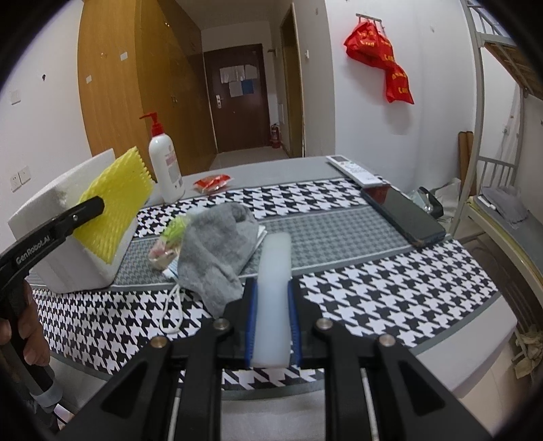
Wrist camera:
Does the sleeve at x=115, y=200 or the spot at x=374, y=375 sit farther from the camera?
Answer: The sleeve at x=115, y=200
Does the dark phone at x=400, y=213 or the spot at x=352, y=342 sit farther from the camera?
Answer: The dark phone at x=400, y=213
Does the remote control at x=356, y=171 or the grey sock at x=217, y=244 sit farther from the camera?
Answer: The remote control
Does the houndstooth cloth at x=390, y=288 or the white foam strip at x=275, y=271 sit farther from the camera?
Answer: The houndstooth cloth
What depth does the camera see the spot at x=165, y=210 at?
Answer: Around 39 cm
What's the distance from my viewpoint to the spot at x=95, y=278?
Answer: Around 21 cm
